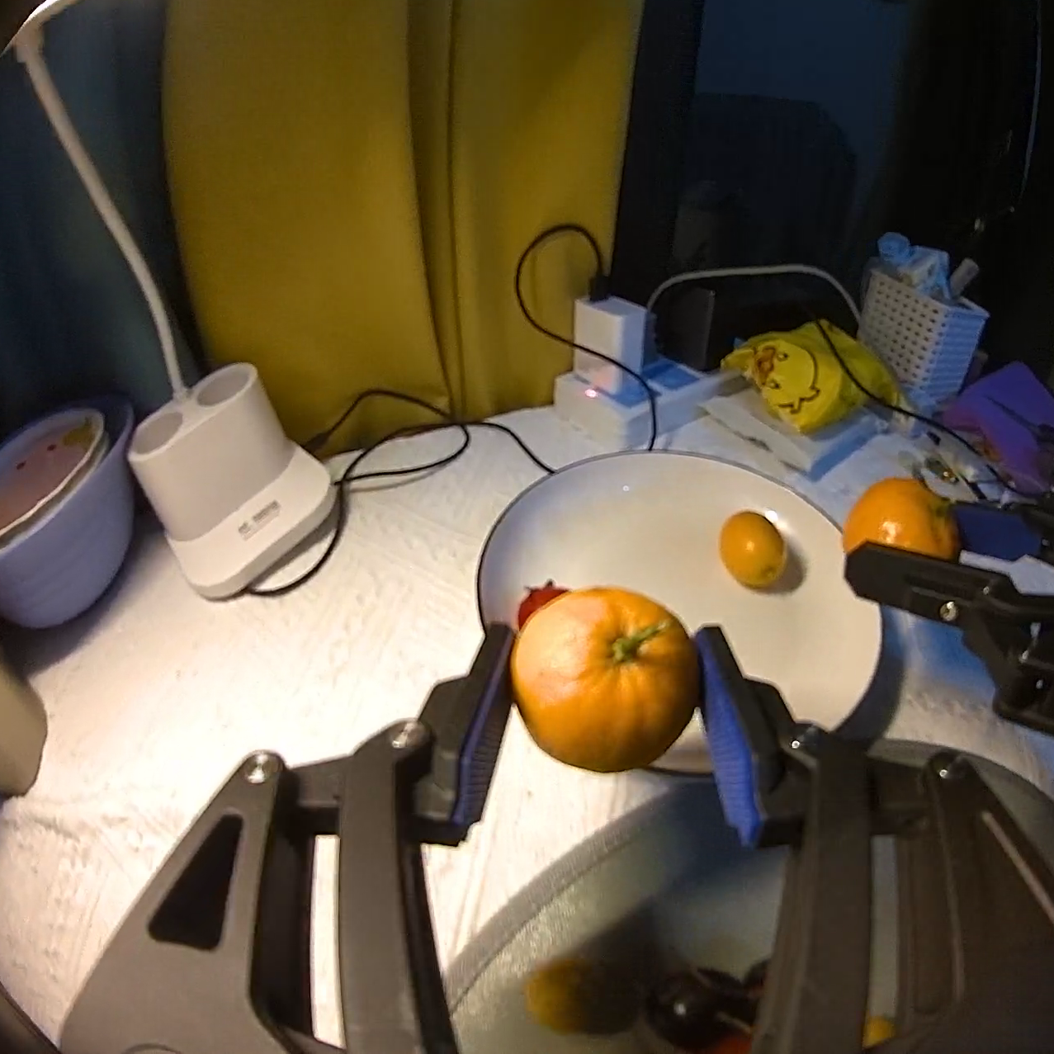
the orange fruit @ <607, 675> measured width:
4 cm
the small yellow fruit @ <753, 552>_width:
4 cm
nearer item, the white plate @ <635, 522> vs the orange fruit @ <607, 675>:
the orange fruit
